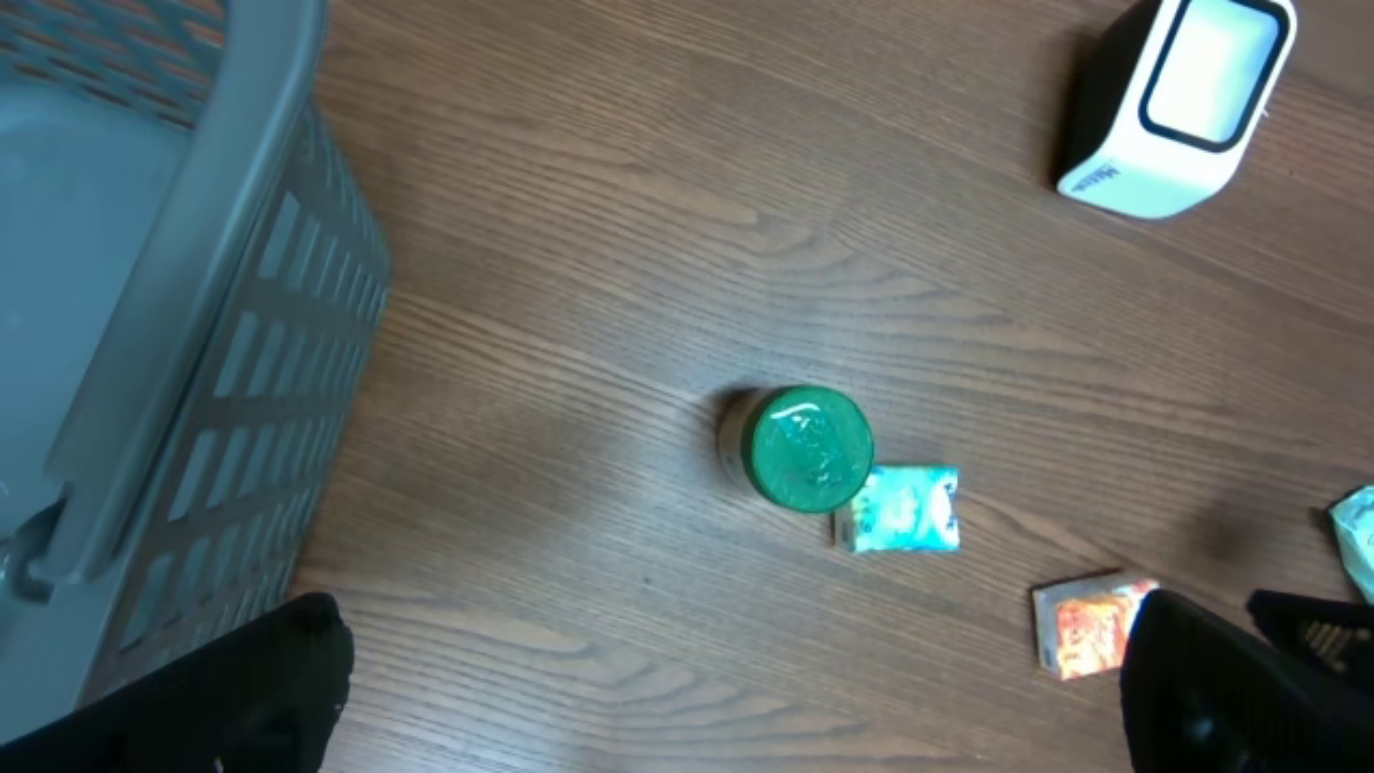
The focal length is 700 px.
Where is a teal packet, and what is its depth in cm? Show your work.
Location: (898, 516)
Edges: (897, 467), (897, 548)
Apparent size = 548 - 467 = 81 px
True size: about 4.8 cm
Depth = focal length * true size / apparent size = 700 * 4.8 / 81 = 41.5 cm
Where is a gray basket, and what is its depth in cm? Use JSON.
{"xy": [198, 267], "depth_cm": 13.3}
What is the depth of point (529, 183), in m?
0.419
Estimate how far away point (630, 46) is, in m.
0.432
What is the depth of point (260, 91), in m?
0.136
